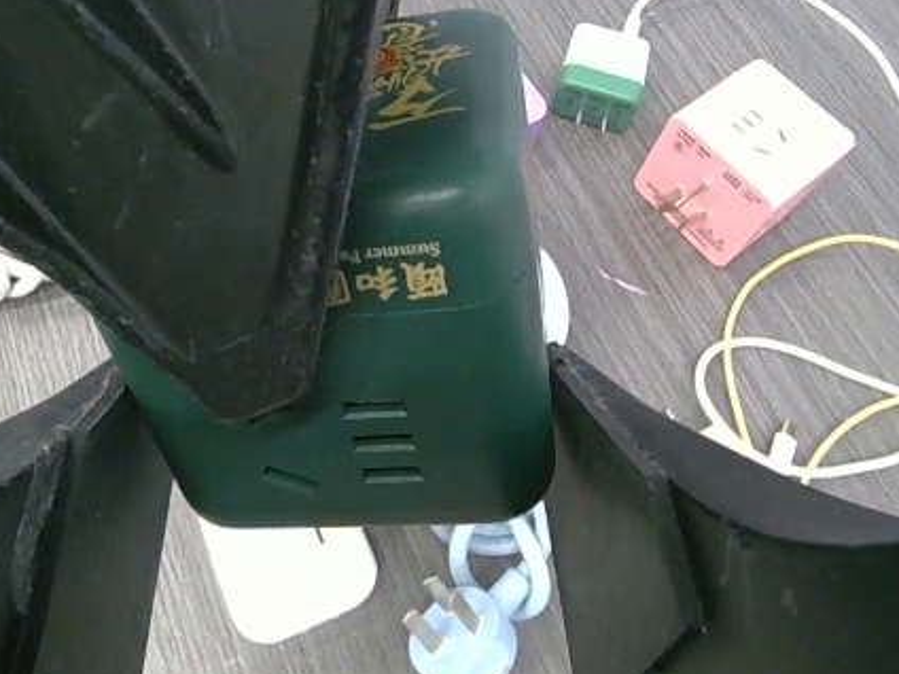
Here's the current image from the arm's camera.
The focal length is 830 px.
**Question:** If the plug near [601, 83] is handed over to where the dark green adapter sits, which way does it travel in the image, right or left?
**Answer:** left

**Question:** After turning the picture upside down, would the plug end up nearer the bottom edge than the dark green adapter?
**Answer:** yes

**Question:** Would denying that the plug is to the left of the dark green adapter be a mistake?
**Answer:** no

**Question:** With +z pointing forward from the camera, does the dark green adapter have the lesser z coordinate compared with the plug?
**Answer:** yes

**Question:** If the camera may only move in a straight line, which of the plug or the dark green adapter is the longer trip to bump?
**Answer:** the plug

